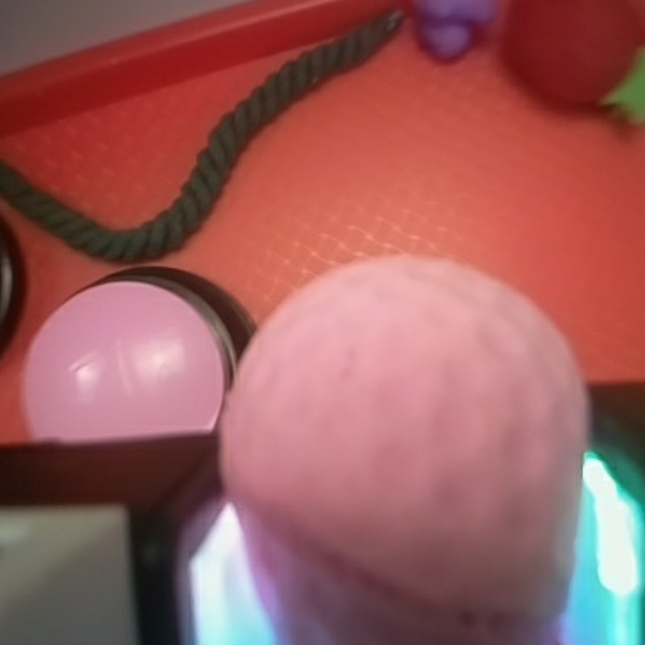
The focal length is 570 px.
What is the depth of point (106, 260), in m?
0.24
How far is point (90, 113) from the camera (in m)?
0.26
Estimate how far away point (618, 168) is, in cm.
26.7
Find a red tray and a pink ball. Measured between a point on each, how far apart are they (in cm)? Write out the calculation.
Red tray: pixel (415, 154), depth ≈ 26.2 cm
Pink ball: pixel (128, 362), depth ≈ 20.5 cm
Offset in the image plane ≈ 13.6 cm
Depth offset = 26.2 - 20.5 = 5.7 cm
Distance = √(offset in the image plane² + depth offset²) = √(13.6² + 5.7²) = 14.7 cm
